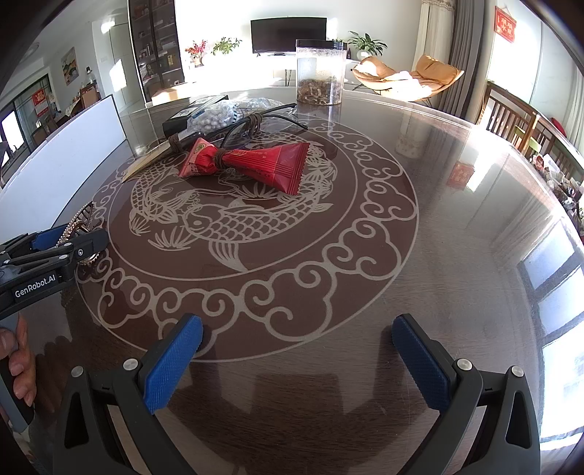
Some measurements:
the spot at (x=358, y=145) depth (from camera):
22.6 cm
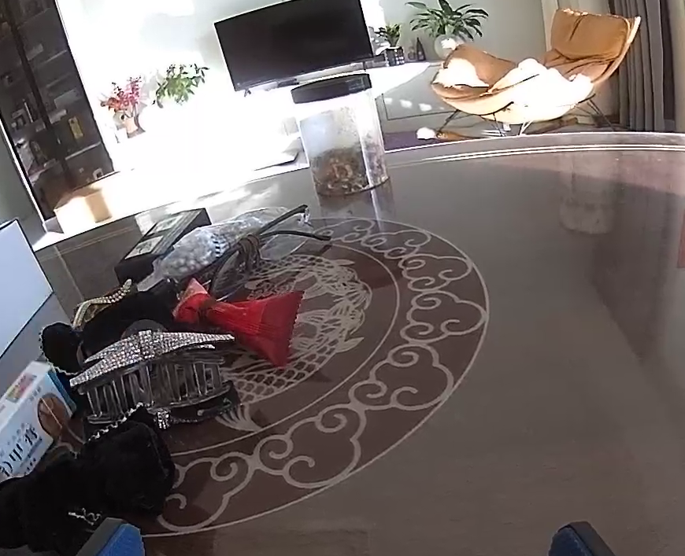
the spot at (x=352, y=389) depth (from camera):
24.2 cm
